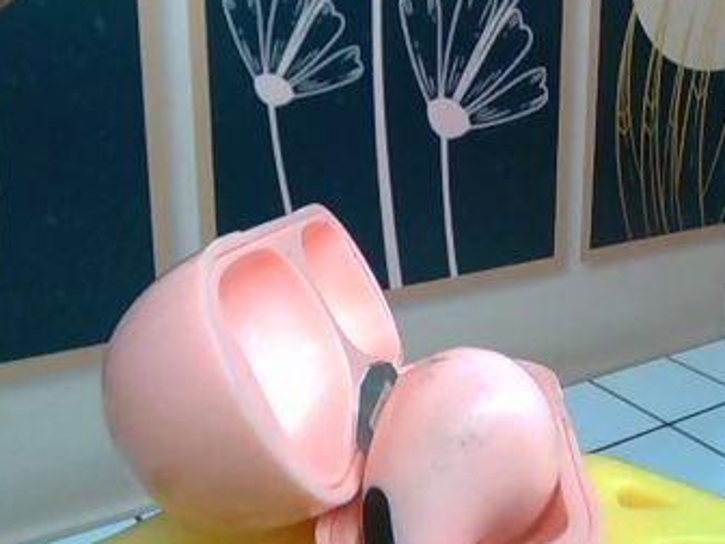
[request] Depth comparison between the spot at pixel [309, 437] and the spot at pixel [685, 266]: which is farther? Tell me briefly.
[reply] Looks like the spot at pixel [685, 266].
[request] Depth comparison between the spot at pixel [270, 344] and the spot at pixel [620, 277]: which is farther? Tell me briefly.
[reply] Looks like the spot at pixel [620, 277].
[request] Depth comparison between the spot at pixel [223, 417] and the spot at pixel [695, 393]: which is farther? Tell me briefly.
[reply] Looks like the spot at pixel [695, 393].
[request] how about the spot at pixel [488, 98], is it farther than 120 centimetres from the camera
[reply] no
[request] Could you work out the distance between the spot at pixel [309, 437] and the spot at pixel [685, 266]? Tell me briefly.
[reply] approx 84.8 centimetres
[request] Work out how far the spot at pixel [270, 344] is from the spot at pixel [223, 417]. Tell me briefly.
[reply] 1.4 centimetres or so.
